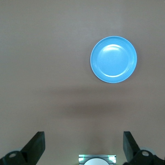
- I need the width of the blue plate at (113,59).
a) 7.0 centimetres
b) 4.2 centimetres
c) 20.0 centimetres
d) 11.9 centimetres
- c)
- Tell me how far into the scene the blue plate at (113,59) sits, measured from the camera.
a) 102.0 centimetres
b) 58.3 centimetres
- b)
